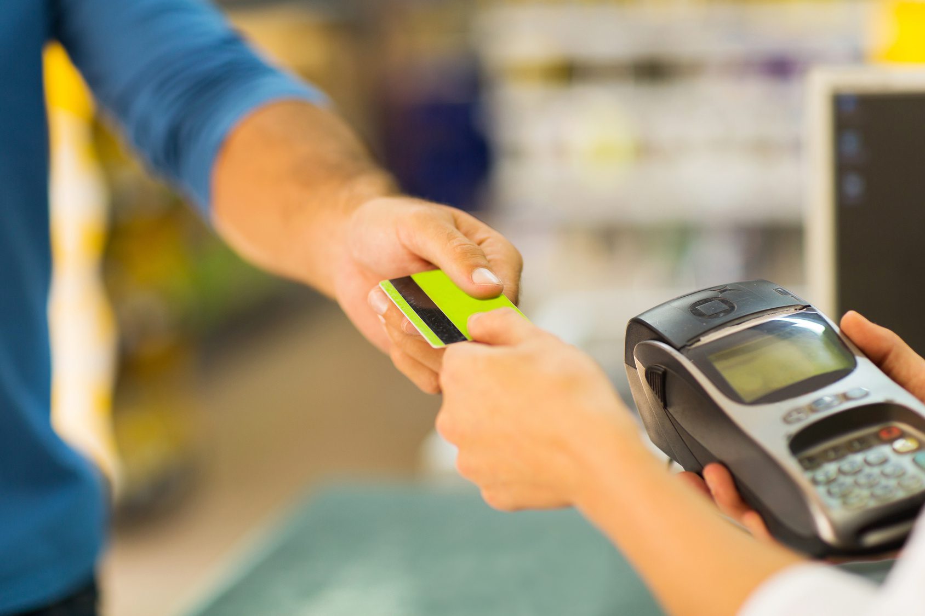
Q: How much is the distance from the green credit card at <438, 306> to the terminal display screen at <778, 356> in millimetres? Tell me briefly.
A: 162 millimeters
